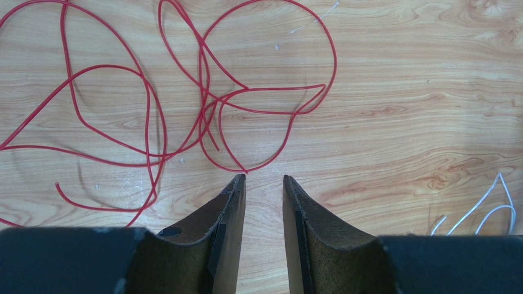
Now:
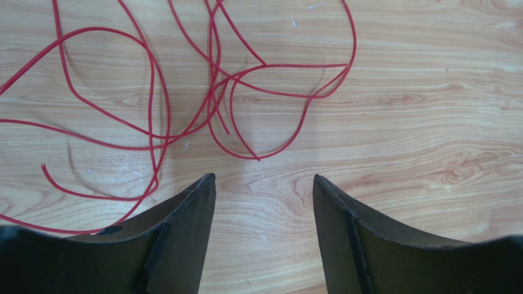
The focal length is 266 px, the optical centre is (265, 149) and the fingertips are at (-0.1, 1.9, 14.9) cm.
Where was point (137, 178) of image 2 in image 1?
[138, 191]
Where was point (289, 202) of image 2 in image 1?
[278, 210]
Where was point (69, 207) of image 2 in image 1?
[80, 218]
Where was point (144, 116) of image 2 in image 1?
[143, 137]
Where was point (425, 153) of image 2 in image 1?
[410, 161]
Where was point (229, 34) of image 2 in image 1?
[217, 60]
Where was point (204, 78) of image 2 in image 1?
[196, 101]
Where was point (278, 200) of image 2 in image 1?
[267, 208]
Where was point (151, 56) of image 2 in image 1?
[148, 84]
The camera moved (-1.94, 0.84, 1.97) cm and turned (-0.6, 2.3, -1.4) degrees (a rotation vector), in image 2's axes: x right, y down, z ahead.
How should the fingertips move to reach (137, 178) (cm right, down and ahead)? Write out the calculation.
Match in image 1: (138, 191)
Lens distortion: small
Corrected for the turn = (138, 191) rotated by (0.6, -2.3, 1.4) degrees = (124, 186)
Shift in x = 124 - 137 = -13 px
Pixels from centre = 124 - 265 = -141 px
Depth = (focal length * move right - pixels from centre * move ahead) / shift = (266 * (-1.94) - (-141) * 1.97) / (-13) = (-516.04 - (-277.77)) / (-13) = -238.27 / (-13) = 18.3 cm
Right of the camera = (x - centre x) * depth / focal length = (137 - 265) * 18.3 / 266 = -8.8 cm
Down from the camera = (y - centre y) * depth / focal length = (178 - 149) * 18.3 / 266 = 2.0 cm
From the fingertips = (right, down, depth) - fingertips = (-8.8, 2.0, 18.3) - (-0.1, 1.9, 14.9) = (-8.7, 0.1, 3.4) cm
Between the fingers? no
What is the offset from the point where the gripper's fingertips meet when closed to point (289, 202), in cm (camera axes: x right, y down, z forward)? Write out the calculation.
Match in image 1: (278, 210)
Lens distortion: small
Corrected for the turn = (278, 210) rotated by (0.6, -2.3, 1.4) degrees = (266, 207)
Shift in x = 266 - 289 = -23 px
Pixels from centre = 266 - 265 = 1 px
Depth = (focal length * move right - pixels from centre * move ahead) / shift = (266 * (-1.94) - 1 * 1.97) / (-23) = (-516.04 - 1.97) / (-23) = -518.01 / (-23) = 22.5 cm
Right of the camera = (x - centre x) * depth / focal length = (289 - 265) * 22.5 / 266 = 2.0 cm
Down from the camera = (y - centre y) * depth / focal length = (202 - 149) * 22.5 / 266 = 4.5 cm
From the fingertips = (right, down, depth) - fingertips = (2.0, 4.5, 22.5) - (-0.1, 1.9, 14.9) = (2.1, 2.6, 7.6) cm
Between the fingers? no
